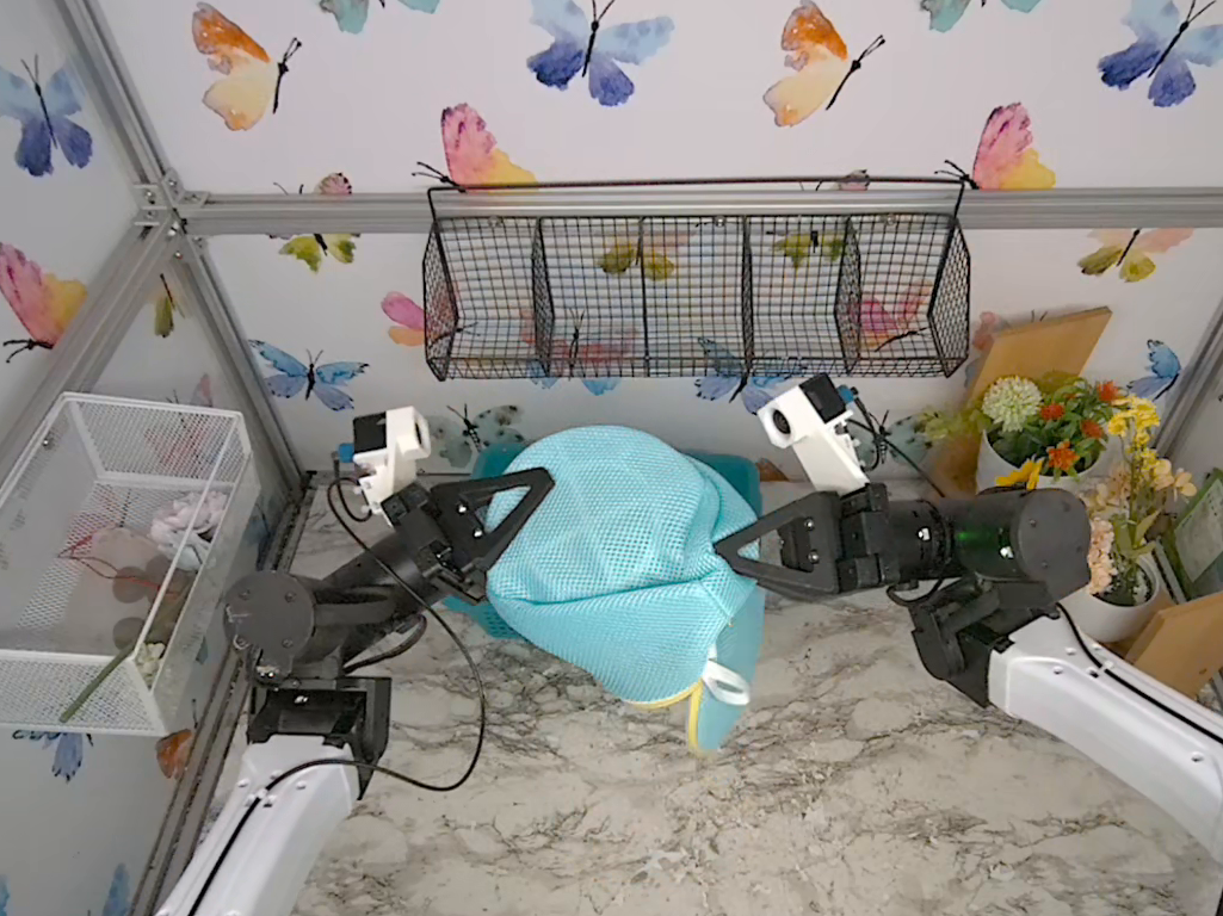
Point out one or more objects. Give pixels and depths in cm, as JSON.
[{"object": "wooden zigzag shelf", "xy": [1058, 347], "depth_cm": 99.9}]
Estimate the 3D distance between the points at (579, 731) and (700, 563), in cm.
49.1
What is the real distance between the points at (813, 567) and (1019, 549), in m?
0.12
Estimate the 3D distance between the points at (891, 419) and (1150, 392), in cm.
33.3
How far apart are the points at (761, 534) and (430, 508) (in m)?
0.22
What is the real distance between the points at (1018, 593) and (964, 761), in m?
0.46
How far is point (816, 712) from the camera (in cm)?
100.6
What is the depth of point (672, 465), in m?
0.61
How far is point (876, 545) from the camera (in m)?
0.55
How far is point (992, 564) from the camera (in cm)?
55.6
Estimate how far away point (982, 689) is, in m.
0.60
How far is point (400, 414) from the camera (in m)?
0.64
